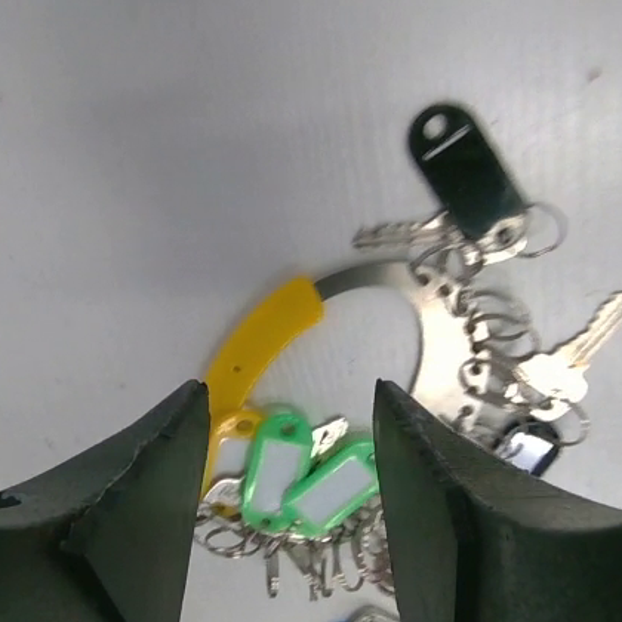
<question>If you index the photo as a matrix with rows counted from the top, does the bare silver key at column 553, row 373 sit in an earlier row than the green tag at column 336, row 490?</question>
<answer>yes</answer>
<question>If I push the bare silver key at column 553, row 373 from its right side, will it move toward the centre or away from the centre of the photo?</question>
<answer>toward the centre</answer>
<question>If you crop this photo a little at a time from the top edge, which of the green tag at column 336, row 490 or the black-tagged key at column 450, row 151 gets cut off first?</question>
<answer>the black-tagged key</answer>
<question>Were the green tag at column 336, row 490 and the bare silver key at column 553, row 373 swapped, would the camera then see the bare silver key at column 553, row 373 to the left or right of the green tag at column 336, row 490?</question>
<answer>left</answer>
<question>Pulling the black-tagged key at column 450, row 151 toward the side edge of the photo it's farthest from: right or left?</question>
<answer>left</answer>
